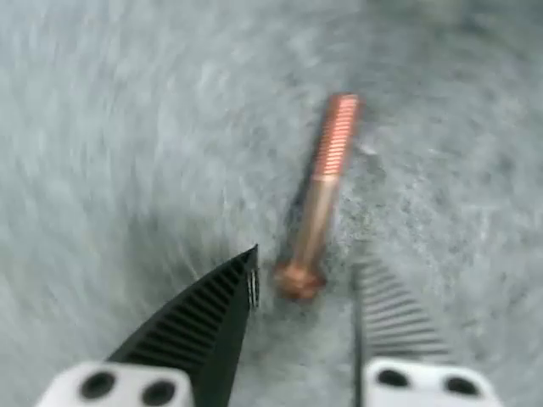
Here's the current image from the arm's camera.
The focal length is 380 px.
### At what distance from the camera does pixel (x=333, y=270) appear, in cm?
15.4 cm.

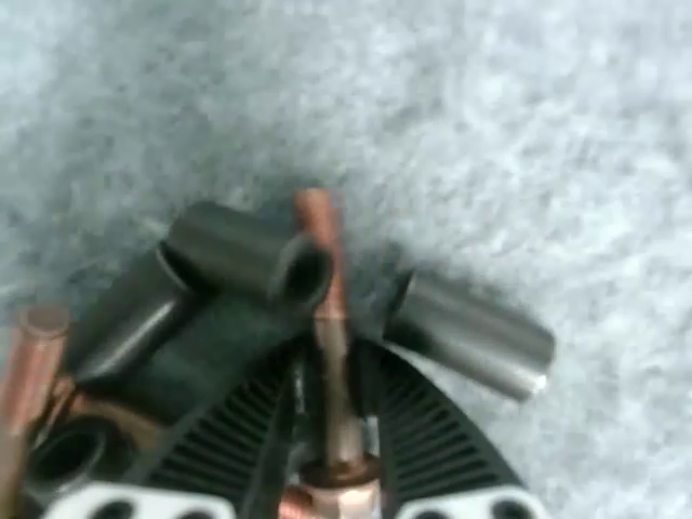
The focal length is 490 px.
### At what distance from the camera does the copper bolt at (x=327, y=314) appear, in cm?
11.5 cm.

